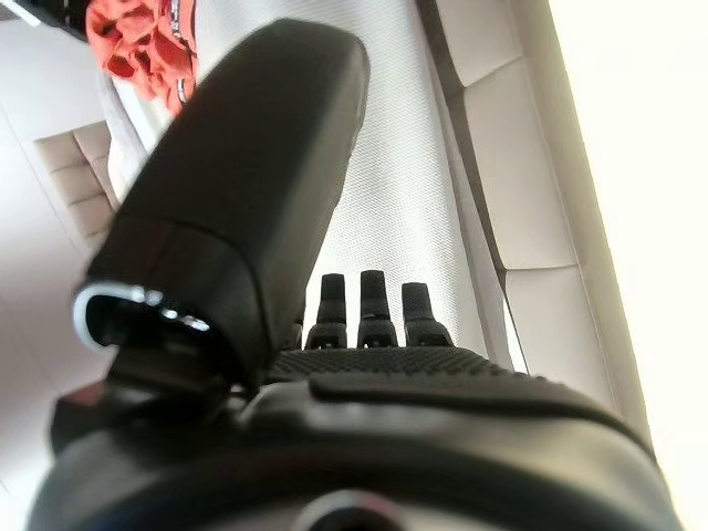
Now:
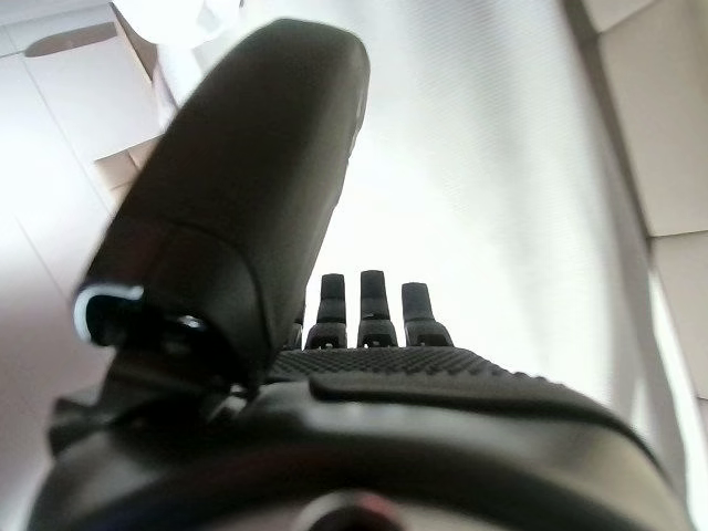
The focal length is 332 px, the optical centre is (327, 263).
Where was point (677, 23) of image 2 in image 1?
[520, 91]
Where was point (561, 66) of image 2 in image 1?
[422, 119]
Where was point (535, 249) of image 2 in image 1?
[399, 273]
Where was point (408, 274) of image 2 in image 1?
hidden
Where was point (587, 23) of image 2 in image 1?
[453, 79]
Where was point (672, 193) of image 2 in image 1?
[518, 234]
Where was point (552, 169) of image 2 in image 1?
[412, 207]
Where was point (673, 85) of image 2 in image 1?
[516, 143]
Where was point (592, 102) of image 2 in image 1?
[448, 152]
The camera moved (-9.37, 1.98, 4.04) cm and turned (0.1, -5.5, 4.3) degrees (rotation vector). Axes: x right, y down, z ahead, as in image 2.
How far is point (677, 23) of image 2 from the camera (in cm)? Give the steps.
Same point in image 1: (520, 91)
Lens distortion: too large to triangulate
Depth ≈ 28.9 cm
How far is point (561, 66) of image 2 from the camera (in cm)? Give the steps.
Same point in image 1: (422, 119)
Lens distortion: small
With the camera's turn undone = (422, 119) rotated by (-0.1, 5.5, -4.3) degrees = (446, 107)
Parallax in x = 446 − 561 = -115 px
Pixels from centre = 446 − 327 = 119 px
Depth = (focal length × move right − pixels from centre × move ahead) ÷ parallax = (332 × (-9.37) − 119 × 4.04) ÷ (-115) = (-3110.84 − 480.76) ÷ (-115) = -3591.6 ÷ (-115) = 31.2 cm
